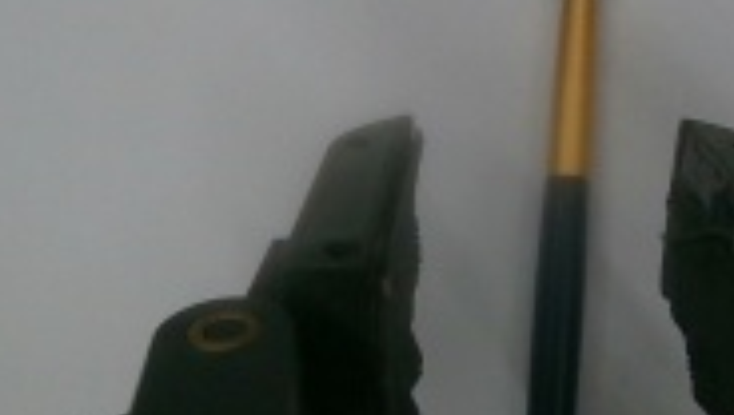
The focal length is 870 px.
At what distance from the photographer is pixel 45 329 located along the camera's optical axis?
15.3cm

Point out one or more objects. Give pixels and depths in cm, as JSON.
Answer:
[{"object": "brush", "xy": [556, 273], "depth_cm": 13.9}]

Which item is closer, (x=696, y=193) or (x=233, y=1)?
(x=696, y=193)

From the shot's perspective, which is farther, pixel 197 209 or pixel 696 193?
pixel 197 209

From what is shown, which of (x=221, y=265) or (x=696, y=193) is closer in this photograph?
(x=696, y=193)

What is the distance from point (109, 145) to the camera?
0.528 ft

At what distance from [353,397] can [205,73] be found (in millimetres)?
98

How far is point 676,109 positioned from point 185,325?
107 millimetres

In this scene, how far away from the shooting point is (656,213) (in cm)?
14.6

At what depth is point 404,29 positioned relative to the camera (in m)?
0.16

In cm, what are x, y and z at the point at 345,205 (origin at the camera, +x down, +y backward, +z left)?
(0.0, -8.7, 0.2)

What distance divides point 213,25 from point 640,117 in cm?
8.1

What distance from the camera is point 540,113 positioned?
153 mm

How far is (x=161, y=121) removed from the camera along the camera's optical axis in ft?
0.53

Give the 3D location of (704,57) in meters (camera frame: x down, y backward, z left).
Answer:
(-0.027, -0.152, -0.062)

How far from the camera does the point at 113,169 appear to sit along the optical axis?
6.28 inches

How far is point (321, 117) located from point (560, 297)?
0.175 feet

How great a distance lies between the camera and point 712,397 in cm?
8.6
